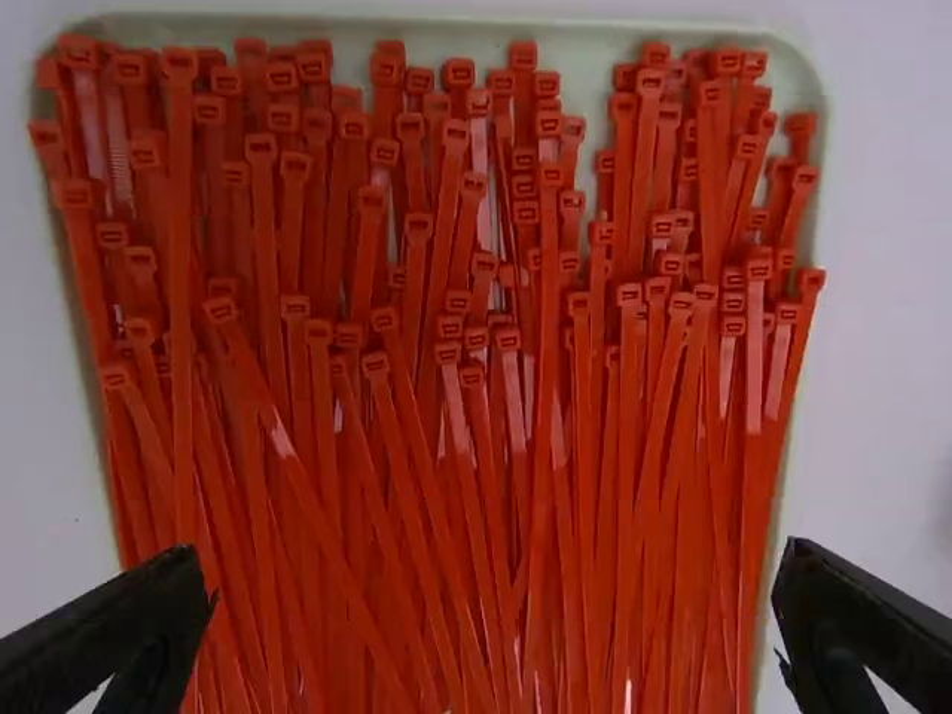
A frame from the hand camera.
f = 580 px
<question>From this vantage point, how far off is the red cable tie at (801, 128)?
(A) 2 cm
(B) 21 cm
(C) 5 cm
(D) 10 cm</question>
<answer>(B) 21 cm</answer>
